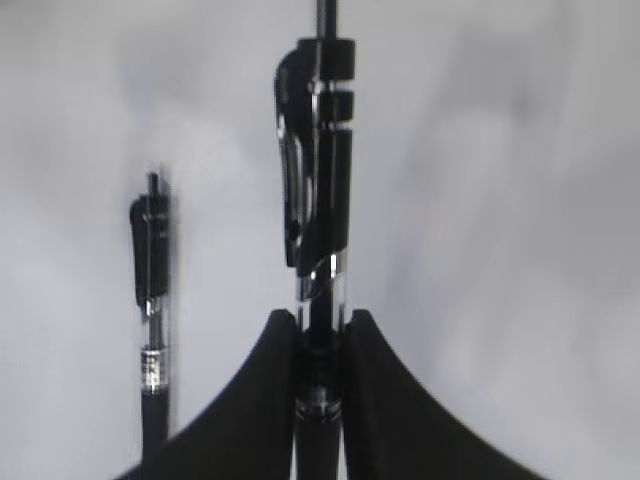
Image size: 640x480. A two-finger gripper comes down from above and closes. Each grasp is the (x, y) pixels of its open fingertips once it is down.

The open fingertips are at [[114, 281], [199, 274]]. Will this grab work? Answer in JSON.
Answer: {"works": true}

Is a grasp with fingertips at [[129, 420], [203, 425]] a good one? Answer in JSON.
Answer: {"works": false, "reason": "off_balance"}

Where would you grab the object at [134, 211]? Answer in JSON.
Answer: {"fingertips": [[117, 310], [194, 314]]}

